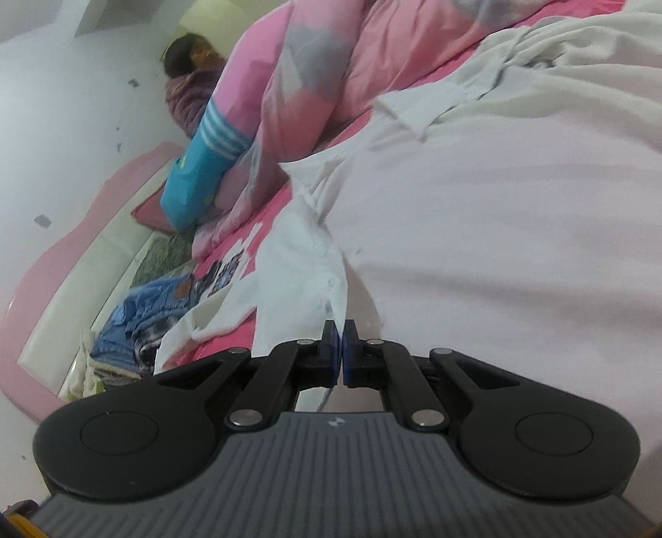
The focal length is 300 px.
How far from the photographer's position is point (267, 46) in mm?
584

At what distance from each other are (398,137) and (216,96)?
1.719 ft

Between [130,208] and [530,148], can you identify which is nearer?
[530,148]

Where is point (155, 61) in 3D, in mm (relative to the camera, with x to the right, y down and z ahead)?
(-1377, -1485, 1726)

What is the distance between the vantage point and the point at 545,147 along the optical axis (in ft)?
0.502

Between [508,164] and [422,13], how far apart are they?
1.261 ft

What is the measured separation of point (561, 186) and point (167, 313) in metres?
0.691

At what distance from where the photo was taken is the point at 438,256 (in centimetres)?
17.3

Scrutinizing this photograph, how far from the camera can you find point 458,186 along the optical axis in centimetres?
20.1

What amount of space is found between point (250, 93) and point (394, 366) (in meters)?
0.693

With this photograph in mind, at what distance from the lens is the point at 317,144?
25.71 inches

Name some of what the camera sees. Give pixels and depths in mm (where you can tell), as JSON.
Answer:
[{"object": "pink curved headboard", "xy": [68, 256]}, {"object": "blue striped pillow", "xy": [203, 165], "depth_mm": 688}, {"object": "seated person", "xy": [190, 86], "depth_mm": 918}, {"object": "white shirt", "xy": [496, 198], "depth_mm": 164}]

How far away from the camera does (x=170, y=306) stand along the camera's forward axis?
0.611 meters

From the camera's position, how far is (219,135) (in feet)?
2.089

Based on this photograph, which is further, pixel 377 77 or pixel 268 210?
pixel 268 210

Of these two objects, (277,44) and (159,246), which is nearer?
(277,44)

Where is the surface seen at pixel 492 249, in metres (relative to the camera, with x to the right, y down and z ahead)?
(0.081, -0.003, 0.146)

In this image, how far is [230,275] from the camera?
57.2 centimetres
